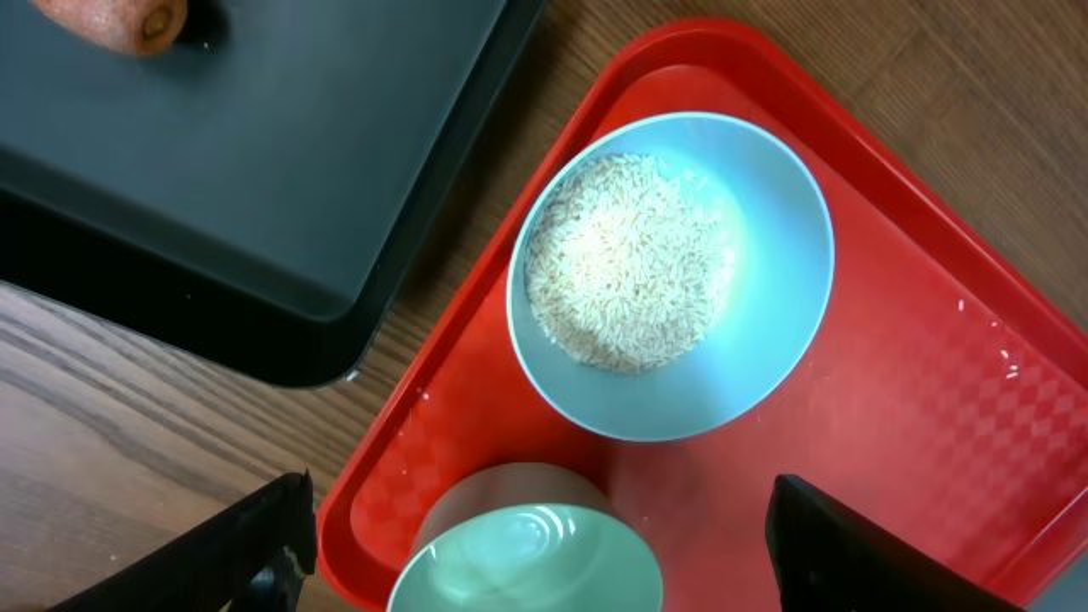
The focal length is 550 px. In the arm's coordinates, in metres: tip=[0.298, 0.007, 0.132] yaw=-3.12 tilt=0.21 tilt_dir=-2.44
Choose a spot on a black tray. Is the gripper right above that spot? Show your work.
Black tray: at (228, 169)
Going straight down, the gripper lands at: (487, 286)
Error right in the picture ≈ -0.093 m
Error up in the picture ≈ 0.046 m
Picture right, in the arm's axes = (cos(yaw), sin(yaw)) = (cos(-3.12), sin(-3.12)) = (-1.000, -0.022)
Picture up, in the arm's axes = (-sin(yaw), cos(yaw)) = (0.022, -1.000)
Move = error right × picture right + error up × picture up = -0.093 × (-1.000, -0.022) + 0.046 × (0.022, -1.000) = (0.094, -0.044) m
Target = tip + move = (0.298, 0.007) + (0.094, -0.044) = (0.392, -0.037) m
Distance to move = √(0.094² + (-0.044)²) = 0.104 m
Lined up (within 0.02 m)? 0.104 ≥ 0.02, so no
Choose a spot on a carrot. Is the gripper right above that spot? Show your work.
Carrot: at (133, 26)
Going straight down, the gripper lands at: (487, 286)
Error right in the picture ≈ -0.098 m
Error up in the picture ≈ 0.087 m
Picture right, in the arm's axes = (cos(yaw), sin(yaw)) = (cos(-3.12), sin(-3.12)) = (-1.000, -0.022)
Picture up, in the arm's axes = (-sin(yaw), cos(yaw)) = (0.022, -1.000)
Move = error right × picture right + error up × picture up = -0.098 × (-1.000, -0.022) + 0.087 × (0.022, -1.000) = (0.100, -0.085) m
Target = tip + move = (0.298, 0.007) + (0.100, -0.085) = (0.398, -0.078) m
Distance to move = √(0.100² + (-0.085)²) = 0.131 m
Lined up (within 0.02 m)? 0.131 ≥ 0.02, so no
